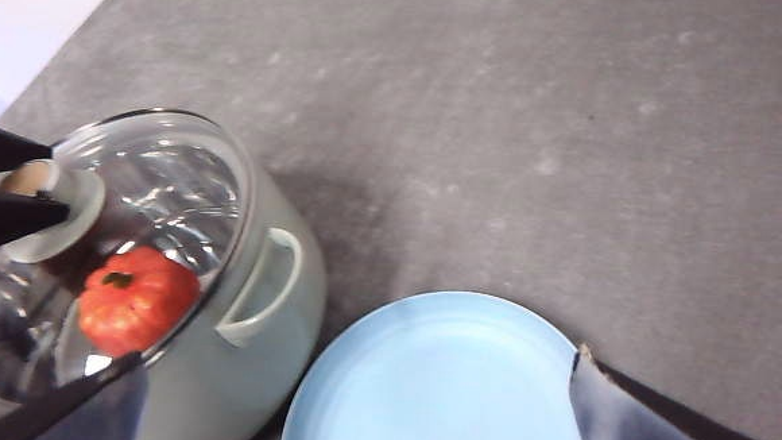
Q: Under 10 centimeters from my fingertips to the steamer?
A: No.
Q: What's the approach-axis offset to the blue plate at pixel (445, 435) from the fingertips? (Unit: centimeters)
A: 19.9
Q: How far ahead, along the approach direction, is the orange-red pumpkin from the gripper fingers? (Unit: centimeters)
A: 24.4
Q: How should I move — left/right, up/down — so the gripper aims at the blue plate? (Unit: centimeters)
A: right by 5.3 and down by 17.4
Q: Which direction, left or right, aligns the end effector with the orange-red pumpkin?
A: left
